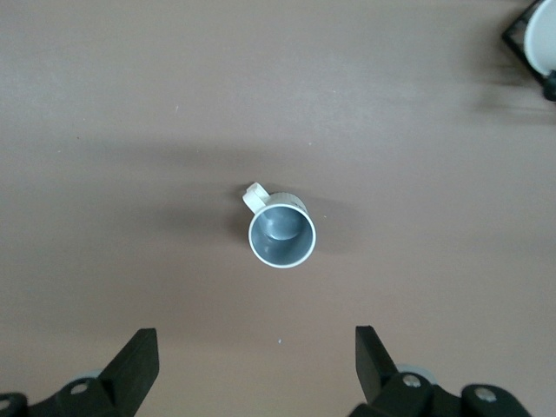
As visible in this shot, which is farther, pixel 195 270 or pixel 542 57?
pixel 195 270

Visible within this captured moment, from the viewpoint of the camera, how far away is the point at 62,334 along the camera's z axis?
567 millimetres

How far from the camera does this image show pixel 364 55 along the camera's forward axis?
1.497ft

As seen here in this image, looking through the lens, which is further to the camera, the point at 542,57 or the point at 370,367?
the point at 542,57

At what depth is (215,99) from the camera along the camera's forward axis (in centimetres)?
47.3

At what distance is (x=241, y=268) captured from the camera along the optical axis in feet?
1.75

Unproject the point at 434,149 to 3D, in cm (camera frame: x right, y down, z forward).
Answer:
(22.4, -8.7, 48.5)

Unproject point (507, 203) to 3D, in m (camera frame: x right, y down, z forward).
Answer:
(0.343, -0.009, 0.502)

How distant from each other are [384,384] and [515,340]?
1.954ft

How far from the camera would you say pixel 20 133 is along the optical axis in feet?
1.60

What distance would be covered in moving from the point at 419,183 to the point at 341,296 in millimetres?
213

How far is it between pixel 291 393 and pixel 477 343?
328mm

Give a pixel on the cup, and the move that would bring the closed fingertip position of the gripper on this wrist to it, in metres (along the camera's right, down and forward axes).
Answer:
(281, 233), offset (0.013, -0.024, 0.353)

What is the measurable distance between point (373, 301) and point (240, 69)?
0.41 m

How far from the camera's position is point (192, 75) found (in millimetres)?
466

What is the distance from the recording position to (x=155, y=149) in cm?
49.1

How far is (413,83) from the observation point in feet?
1.52

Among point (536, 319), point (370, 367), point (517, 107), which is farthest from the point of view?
point (536, 319)
